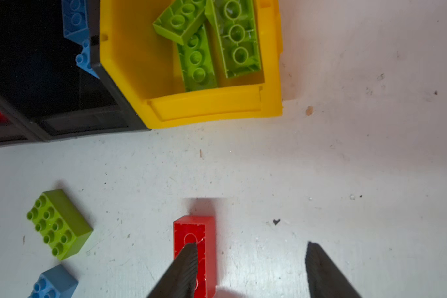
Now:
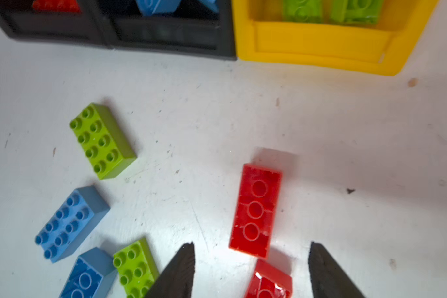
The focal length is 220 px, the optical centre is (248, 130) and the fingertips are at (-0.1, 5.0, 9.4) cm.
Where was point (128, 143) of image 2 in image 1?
[83, 219]
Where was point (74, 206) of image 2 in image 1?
[42, 290]
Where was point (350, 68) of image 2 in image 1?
[242, 118]
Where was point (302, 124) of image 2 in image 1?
[225, 169]
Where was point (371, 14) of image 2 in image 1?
[254, 63]
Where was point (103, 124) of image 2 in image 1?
[55, 209]
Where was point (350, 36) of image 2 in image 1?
[229, 94]
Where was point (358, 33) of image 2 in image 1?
[234, 91]
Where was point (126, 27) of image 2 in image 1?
[55, 123]
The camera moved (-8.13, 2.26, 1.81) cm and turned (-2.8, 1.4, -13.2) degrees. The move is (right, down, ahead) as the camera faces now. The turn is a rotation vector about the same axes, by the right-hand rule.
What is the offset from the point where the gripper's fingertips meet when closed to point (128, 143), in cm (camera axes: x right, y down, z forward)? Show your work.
Match in image 1: (83, 219)
Lens distortion: small
With the camera's turn undone = (83, 219) rotated by (2.8, -1.4, 13.2) degrees = (62, 168)
Shift in x = 62 − 128 = -66 px
Pixels from centre = 62 − 248 = -186 px
Depth = (focal length × move right − pixels from centre × move ahead) / shift = (220 × (-8.13) − (-186) × 1.81) / (-66) = (-1788.6 − (-336.66)) / (-66) = -1451.94 / (-66) = 22.0 cm
Right of the camera = (x − centre x) × depth / focal length = (128 − 248) × 22.0 / 220 = -12.0 cm
Down from the camera = (y − centre y) × depth / focal length = (143 − 130) × 22.0 / 220 = 1.3 cm
From the fingertips = (right, down, depth) − fingertips = (-12.0, 1.3, 22.0) − (-0.1, 5.0, 9.4) = (-11.9, -3.7, 12.6) cm
Is that point where the fingertips would close? no
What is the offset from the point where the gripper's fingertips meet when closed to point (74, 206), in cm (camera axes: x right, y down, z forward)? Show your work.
Match in image 1: (42, 290)
Lens distortion: small
With the camera's turn undone = (42, 290) rotated by (2.8, -1.4, 13.2) degrees = (8, 227)
Shift in x = 8 − 74 = -66 px
Pixels from centre = 8 − 248 = -240 px
Depth = (focal length × move right − pixels from centre × move ahead) / shift = (220 × (-8.13) − (-240) × 1.81) / (-66) = (-1788.6 − (-434.4)) / (-66) = -1354.2 / (-66) = 20.5 cm
Right of the camera ≈ -16.2 cm
Down from the camera ≈ 6.6 cm
From the fingertips = (right, down, depth) − fingertips = (-16.2, 6.6, 20.5) − (-0.1, 5.0, 9.4) = (-16.1, 1.6, 11.1) cm
Is that point where the fingertips would close? no
